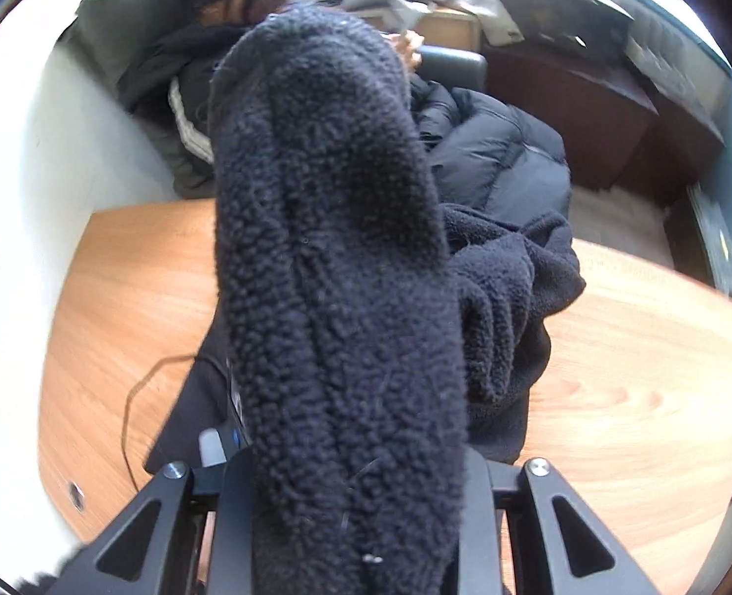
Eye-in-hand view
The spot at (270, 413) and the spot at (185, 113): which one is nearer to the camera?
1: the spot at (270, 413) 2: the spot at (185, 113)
1
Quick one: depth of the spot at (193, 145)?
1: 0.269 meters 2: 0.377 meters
2
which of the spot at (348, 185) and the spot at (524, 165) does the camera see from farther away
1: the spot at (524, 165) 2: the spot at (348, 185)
1
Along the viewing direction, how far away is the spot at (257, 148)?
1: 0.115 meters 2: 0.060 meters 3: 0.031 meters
2
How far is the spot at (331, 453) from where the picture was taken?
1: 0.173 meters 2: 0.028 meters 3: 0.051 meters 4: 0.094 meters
3
